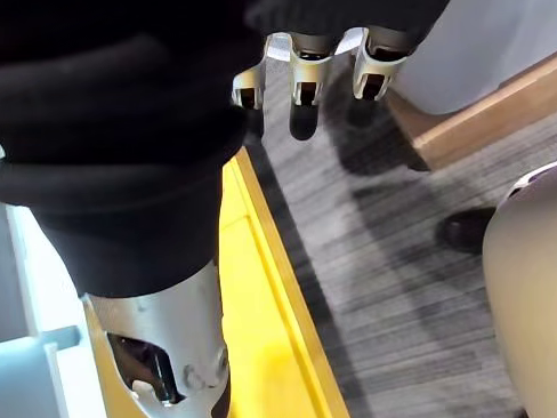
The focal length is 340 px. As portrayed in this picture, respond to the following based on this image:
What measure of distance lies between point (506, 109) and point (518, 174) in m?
0.175

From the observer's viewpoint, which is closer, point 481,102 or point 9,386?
point 481,102

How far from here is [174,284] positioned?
6.3 centimetres

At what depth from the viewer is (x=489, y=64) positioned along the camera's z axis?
1.073 feet

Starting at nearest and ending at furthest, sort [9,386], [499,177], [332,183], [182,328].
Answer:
[182,328] → [499,177] → [332,183] → [9,386]

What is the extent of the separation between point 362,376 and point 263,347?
0.251 meters

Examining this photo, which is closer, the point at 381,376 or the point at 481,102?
the point at 481,102

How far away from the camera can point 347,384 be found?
2.076 ft

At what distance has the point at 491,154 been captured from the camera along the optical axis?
1.810 feet

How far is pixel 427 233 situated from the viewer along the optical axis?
0.589m

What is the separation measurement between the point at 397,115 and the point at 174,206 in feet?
1.353

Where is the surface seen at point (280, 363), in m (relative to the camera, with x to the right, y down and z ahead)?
(0.002, 0.203, 0.457)

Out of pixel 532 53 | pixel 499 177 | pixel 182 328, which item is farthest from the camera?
pixel 499 177

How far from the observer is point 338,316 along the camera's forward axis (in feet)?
2.131

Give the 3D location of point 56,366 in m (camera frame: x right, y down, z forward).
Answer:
(-0.616, 0.436, 0.917)

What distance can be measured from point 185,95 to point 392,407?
679 mm

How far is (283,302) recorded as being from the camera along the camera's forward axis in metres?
0.468

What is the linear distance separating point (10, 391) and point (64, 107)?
1.098m

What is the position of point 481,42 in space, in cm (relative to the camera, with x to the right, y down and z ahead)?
(16.2, -13.3, 29.5)

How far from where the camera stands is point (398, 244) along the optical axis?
2.000 ft

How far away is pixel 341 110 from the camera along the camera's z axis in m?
0.680

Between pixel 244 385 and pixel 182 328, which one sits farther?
pixel 244 385

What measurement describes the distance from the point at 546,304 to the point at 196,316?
112 mm
